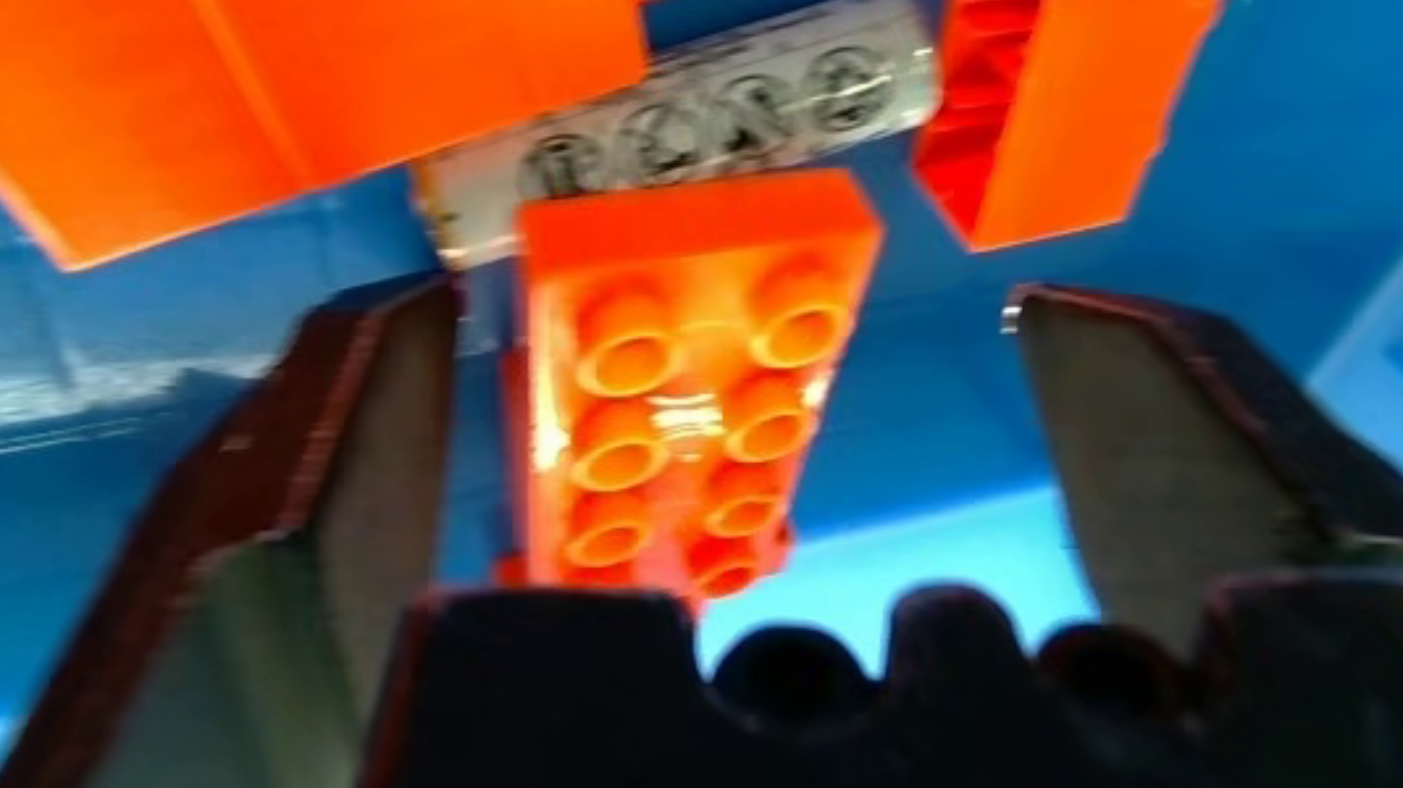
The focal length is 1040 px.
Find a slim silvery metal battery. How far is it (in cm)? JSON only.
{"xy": [800, 85], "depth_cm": 10.2}
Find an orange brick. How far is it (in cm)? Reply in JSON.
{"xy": [689, 308], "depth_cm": 9.4}
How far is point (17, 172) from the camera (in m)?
0.07
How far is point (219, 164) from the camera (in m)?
0.08
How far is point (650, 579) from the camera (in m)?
0.13
